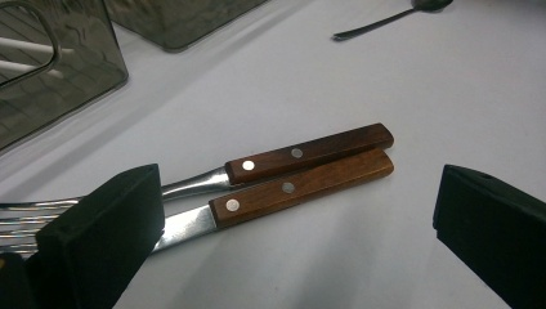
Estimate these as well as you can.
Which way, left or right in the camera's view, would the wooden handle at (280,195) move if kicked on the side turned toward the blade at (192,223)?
Right

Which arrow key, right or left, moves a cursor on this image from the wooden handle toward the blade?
Left

